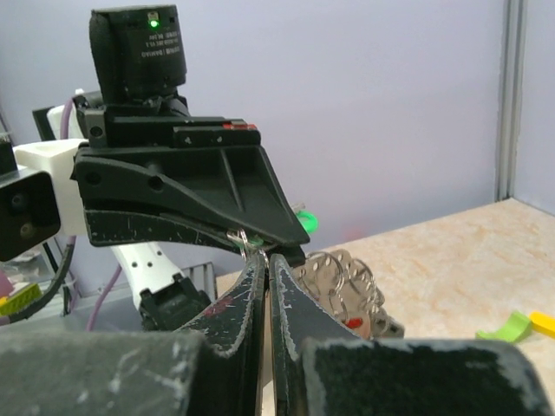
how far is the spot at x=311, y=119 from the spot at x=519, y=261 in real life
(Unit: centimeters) roughly 46.5cm
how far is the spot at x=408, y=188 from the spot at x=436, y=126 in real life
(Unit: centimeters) roughly 14.9cm
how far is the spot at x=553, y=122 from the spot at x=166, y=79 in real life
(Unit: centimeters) roughly 81.1cm
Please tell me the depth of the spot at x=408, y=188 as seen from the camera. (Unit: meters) roughly 0.870m
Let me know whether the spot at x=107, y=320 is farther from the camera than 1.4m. no
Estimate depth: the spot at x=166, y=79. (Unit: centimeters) roughly 25.7cm
